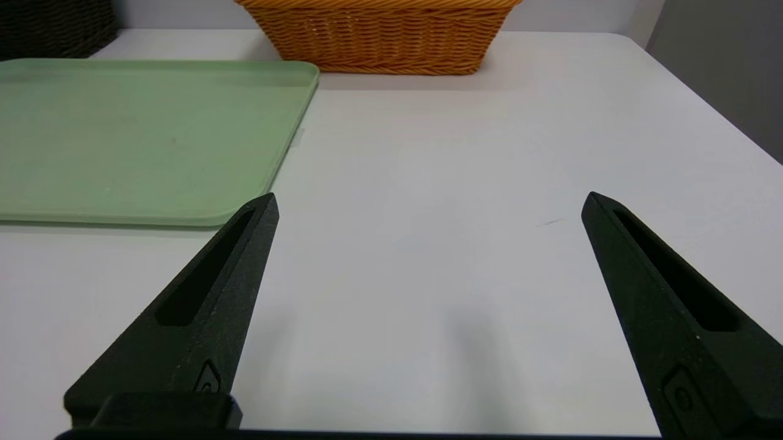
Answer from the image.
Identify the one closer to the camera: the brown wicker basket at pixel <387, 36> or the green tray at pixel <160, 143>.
The green tray.
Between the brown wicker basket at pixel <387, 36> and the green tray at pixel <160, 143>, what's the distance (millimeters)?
241 millimetres.
